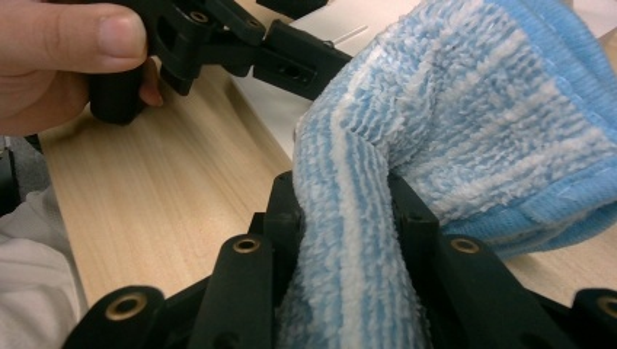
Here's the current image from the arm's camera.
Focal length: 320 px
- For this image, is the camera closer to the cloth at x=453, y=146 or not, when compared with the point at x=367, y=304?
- No.
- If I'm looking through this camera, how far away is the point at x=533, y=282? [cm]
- Maybe 10.3 centimeters.
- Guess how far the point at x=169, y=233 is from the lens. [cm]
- 14.6 centimeters from the camera.
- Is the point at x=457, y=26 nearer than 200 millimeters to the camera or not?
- Yes.
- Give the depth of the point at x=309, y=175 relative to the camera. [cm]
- Its depth is about 8.3 centimeters.
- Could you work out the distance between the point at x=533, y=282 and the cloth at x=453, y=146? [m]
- About 0.054 meters apart.
